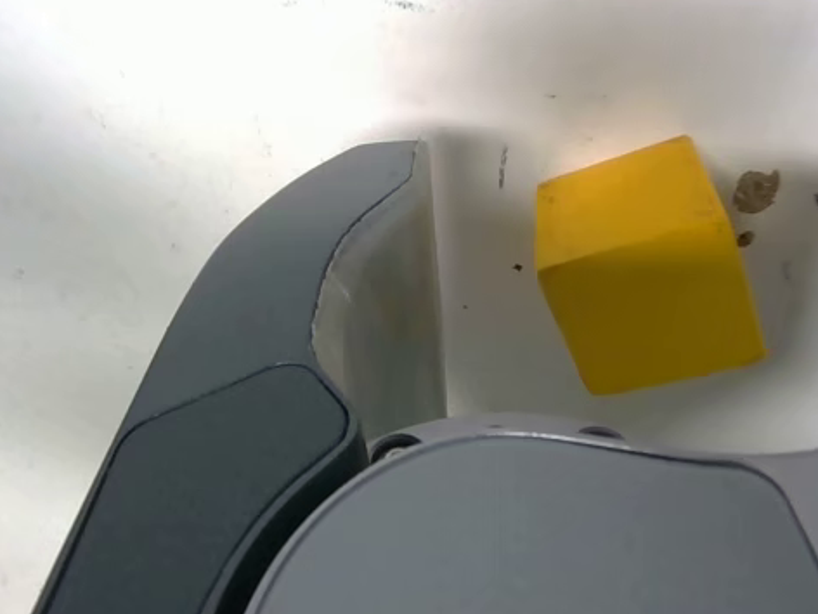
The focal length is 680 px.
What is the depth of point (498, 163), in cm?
17.7
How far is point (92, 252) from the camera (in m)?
0.213
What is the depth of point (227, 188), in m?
0.193
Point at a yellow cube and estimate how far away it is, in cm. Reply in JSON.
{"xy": [649, 264], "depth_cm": 14.2}
